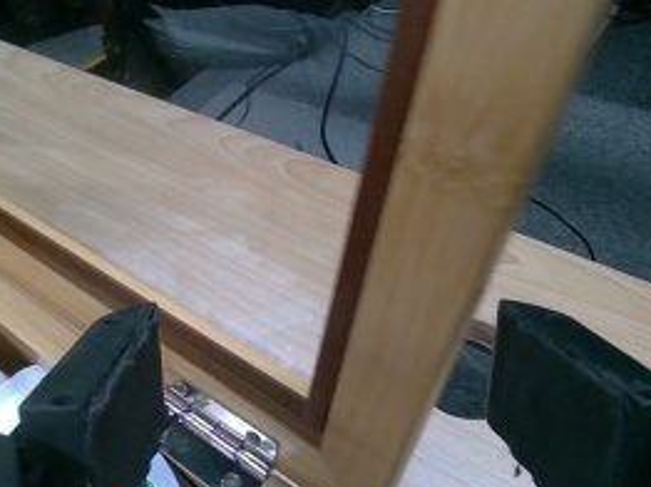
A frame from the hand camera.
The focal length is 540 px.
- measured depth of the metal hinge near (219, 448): 14.3 centimetres
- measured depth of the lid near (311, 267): 27.2 centimetres
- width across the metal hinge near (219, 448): 1.8 centimetres
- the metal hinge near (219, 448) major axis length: 2.9 centimetres
